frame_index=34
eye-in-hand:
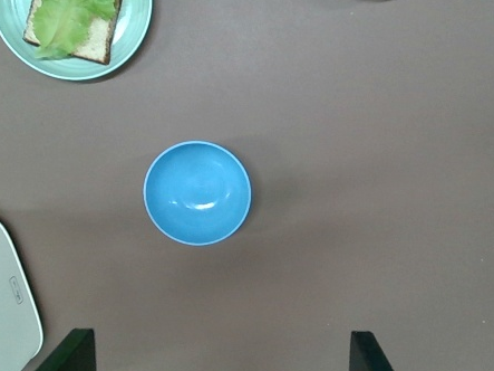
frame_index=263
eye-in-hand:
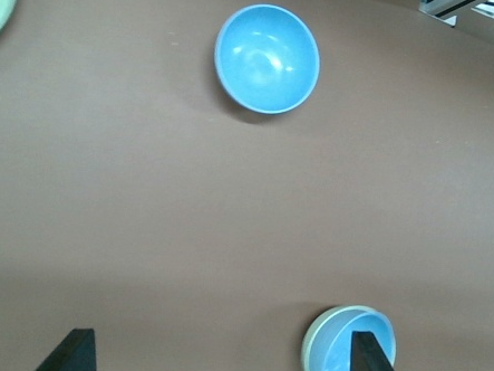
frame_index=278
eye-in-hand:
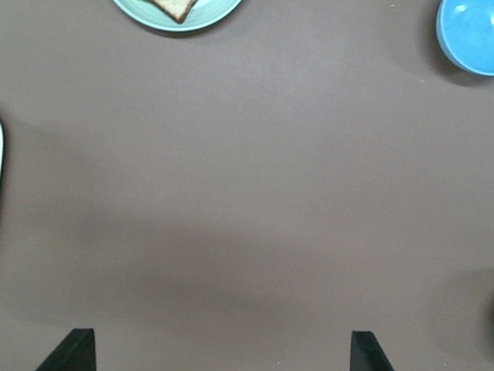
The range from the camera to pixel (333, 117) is 57 centimeters.
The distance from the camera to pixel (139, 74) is 56 centimeters.
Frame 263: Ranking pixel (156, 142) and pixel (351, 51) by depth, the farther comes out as pixel (351, 51).
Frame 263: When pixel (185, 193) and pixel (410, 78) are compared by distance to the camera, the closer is pixel (185, 193).
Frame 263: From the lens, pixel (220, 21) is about 57 centimeters away.
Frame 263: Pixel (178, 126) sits 55 centimeters from the camera.
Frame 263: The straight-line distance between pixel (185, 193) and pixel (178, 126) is 9 centimeters.
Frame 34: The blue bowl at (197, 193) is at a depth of 59 centimeters.
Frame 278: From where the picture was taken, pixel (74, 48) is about 55 centimeters away.
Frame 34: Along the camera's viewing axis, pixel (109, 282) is 63 centimeters out.
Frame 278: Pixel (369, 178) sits 58 centimeters from the camera.
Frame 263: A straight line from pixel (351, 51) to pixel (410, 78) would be 11 centimeters long.
